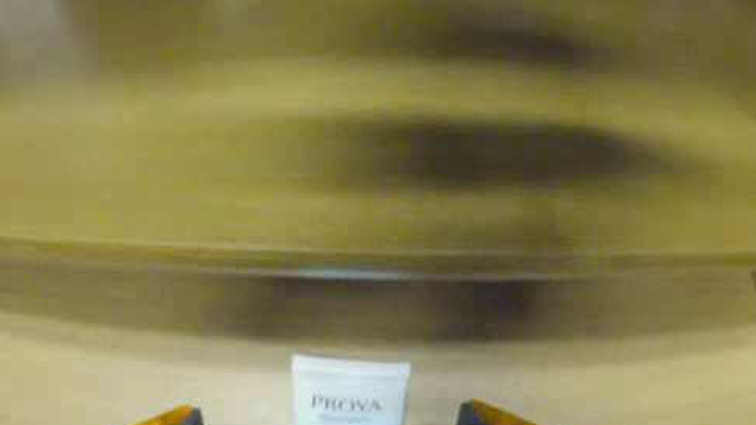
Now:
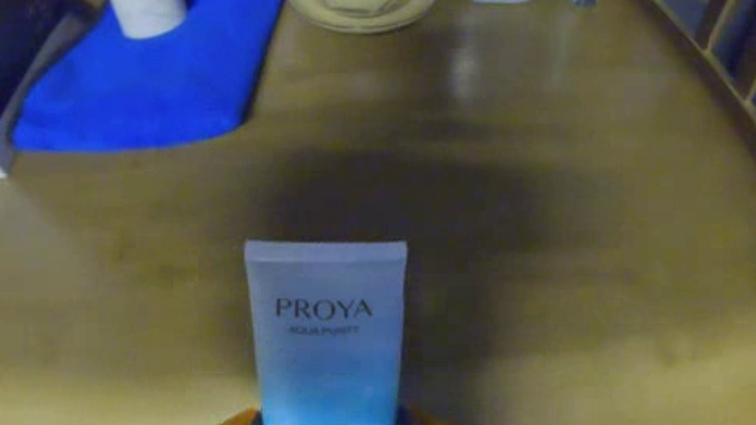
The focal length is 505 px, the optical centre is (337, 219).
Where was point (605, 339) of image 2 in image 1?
[669, 78]
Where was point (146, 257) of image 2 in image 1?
out of view
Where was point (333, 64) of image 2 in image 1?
out of view
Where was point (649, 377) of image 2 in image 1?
[728, 121]
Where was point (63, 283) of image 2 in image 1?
[69, 17]
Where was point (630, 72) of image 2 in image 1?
out of view
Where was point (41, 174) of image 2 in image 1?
out of view
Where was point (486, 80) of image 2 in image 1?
out of view
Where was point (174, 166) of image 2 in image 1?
out of view
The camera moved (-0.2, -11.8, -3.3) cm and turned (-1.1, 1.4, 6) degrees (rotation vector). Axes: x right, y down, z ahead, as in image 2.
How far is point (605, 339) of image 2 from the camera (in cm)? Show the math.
Match in image 1: (669, 78)
Lens distortion: too large to triangulate
Depth by eye: about 16.5 cm
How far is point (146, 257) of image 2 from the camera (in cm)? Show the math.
Match in image 1: out of view, so can't triangulate
Depth by eye: about 20.1 cm
